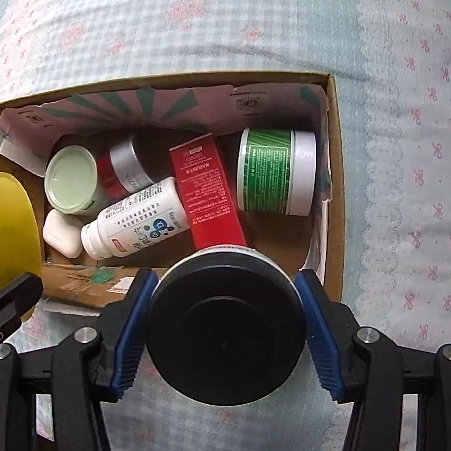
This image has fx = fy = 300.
How far is it from the black-lidded jar at (x=226, y=336) over to the box at (x=334, y=178)?
Answer:
I'd say 5 in.
Which of the red carton and the box is at the front, depth-wise?
Answer:
Should be the box.
the black-lidded jar at (x=226, y=336) or the small white case nearer to camera
Answer:
I'd say the black-lidded jar.
I'd like to know the width of the white pill bottle.
Answer:
Somewhere near 2 in.
For the white pill bottle and the green-labelled tub, which is farther from the camera?
Answer:
The white pill bottle is further away.
Find the depth of the pale green lid.
Answer:
Approximately 11 in.
Depth reading at the silver-red jar at (x=124, y=169)?
Answer:
The camera is 10 in from the silver-red jar at (x=124, y=169).
